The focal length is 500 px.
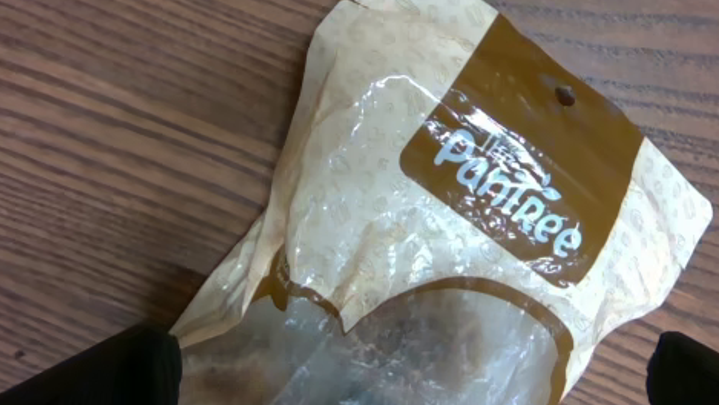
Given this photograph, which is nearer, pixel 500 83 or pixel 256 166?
pixel 500 83

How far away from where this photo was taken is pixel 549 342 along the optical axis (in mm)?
154

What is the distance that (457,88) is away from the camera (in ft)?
0.480

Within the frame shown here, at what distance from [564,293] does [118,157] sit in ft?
0.510

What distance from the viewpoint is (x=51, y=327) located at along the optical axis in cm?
18.3

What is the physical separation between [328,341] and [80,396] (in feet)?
0.250

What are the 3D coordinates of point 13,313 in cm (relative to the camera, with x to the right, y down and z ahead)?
(-11.7, 3.7, 18.3)

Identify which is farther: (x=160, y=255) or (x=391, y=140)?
(x=160, y=255)

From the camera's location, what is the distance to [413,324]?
150mm

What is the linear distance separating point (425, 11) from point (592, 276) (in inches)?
3.94

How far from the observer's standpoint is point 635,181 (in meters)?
0.159

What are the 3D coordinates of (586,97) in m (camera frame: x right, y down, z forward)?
(0.077, -0.035, 0.160)

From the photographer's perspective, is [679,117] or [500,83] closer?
[500,83]

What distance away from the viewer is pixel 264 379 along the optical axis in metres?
0.145

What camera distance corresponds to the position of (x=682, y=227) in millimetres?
171

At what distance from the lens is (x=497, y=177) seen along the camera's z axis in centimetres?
14.7

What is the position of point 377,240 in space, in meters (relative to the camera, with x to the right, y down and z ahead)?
(0.006, 0.011, 0.150)

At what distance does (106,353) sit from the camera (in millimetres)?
84

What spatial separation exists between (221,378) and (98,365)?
70 millimetres

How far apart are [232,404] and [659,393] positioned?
10.8 centimetres
